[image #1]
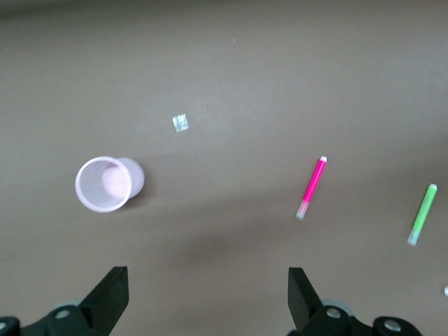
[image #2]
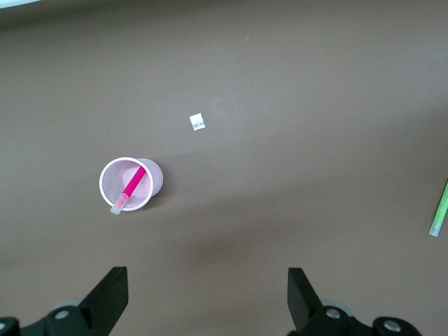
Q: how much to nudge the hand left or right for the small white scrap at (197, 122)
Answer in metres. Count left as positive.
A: +0.046
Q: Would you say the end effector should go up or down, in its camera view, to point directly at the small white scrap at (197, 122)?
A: up
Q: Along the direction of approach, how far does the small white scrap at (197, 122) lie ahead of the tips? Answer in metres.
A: 0.380
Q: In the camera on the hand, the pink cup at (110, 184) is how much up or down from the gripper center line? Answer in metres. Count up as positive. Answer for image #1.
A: +0.004
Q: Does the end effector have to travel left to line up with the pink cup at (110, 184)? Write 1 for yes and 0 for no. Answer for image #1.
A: 1
